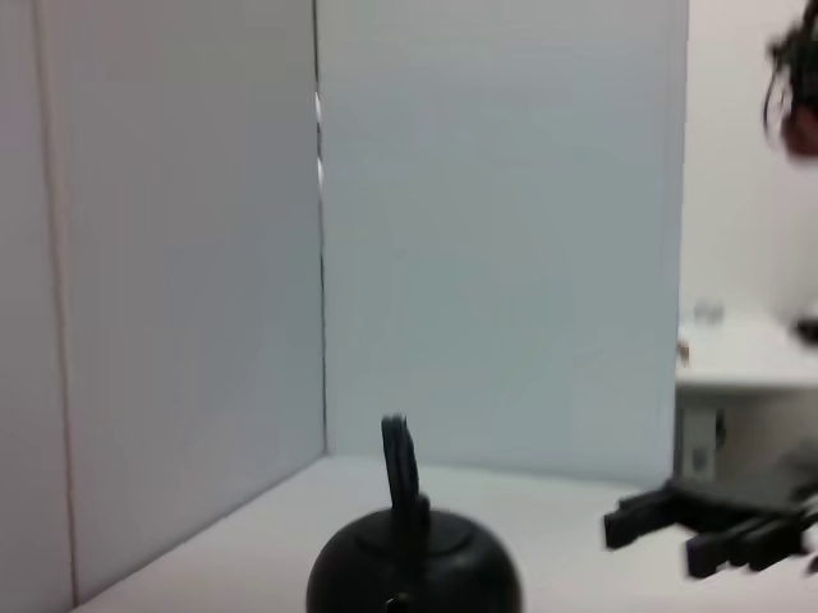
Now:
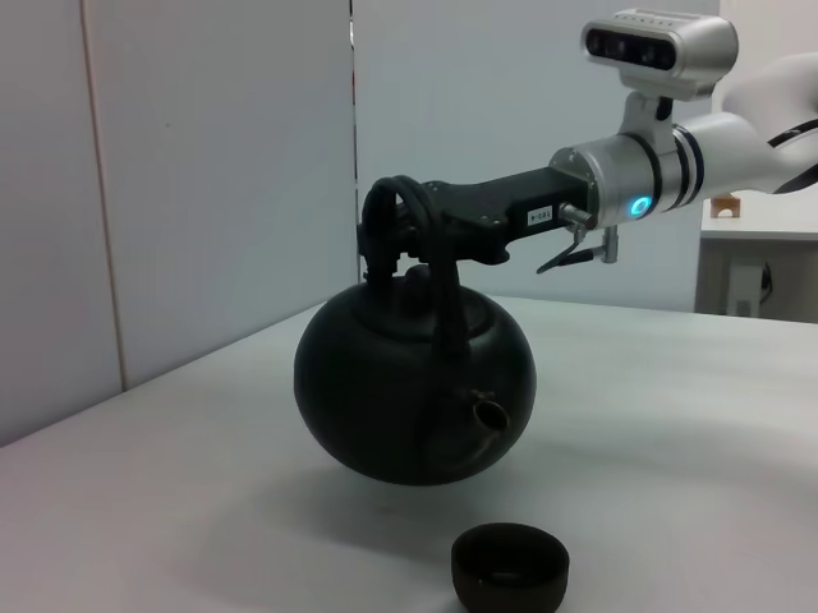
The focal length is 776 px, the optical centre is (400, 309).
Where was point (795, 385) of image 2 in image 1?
[796, 585]
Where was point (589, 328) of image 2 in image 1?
[574, 510]
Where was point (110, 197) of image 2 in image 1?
[78, 390]
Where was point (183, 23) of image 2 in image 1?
[164, 207]
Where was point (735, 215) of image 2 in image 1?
[685, 362]
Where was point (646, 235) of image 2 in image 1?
[622, 409]
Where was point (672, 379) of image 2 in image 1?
[672, 580]
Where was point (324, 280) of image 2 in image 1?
[292, 452]
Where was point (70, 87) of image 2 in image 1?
[45, 280]
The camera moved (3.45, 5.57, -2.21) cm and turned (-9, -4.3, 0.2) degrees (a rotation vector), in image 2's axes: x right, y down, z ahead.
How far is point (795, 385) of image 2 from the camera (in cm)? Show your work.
Same point in image 1: (796, 585)
Lens distortion: small
Without the rotation = (796, 585) rotated by (9, 4.3, -0.2) degrees = (854, 461)
Disparity in y = 461 − 385 = 76 px
Pixels from centre = 461 − 309 = 152 px
Depth = (focal length × move down − pixels from centre × move ahead) ÷ disparity = (776 × 5.57 − 152 × (-2.21)) ÷ 76 = (4322.32 − (-335.92)) ÷ 76 = 4658.24 ÷ 76 = 61.3 cm
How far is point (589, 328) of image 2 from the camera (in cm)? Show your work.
Same point in image 1: (574, 510)
Lens distortion: small
Without the rotation = (574, 510) rotated by (9, 4.3, -0.2) degrees = (631, 386)
Disparity in y = 386 − 328 = 58 px
Pixels from centre = 386 − 309 = 77 px
Depth = (focal length × move down − pixels from centre × move ahead) ÷ disparity = (776 × 5.57 − 77 × (-2.21)) ÷ 58 = (4322.32 − (-170.17)) ÷ 58 = 4492.49 ÷ 58 = 77.5 cm
